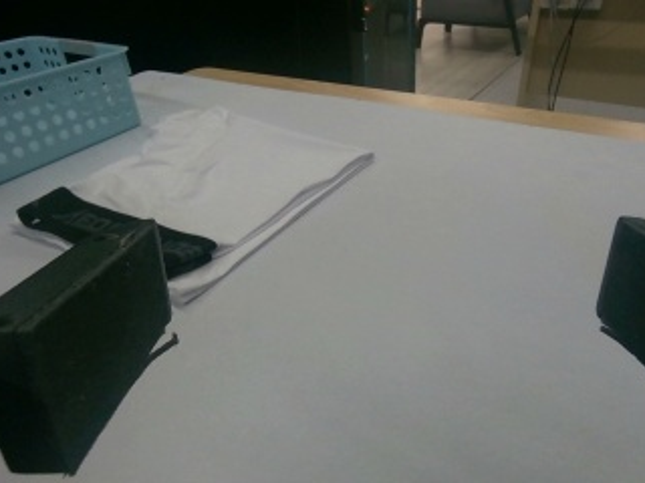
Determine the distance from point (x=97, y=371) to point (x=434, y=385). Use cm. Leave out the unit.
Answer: 16.4
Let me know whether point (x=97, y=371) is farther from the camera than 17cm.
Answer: nope
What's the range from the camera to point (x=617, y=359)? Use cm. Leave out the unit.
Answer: 19.8
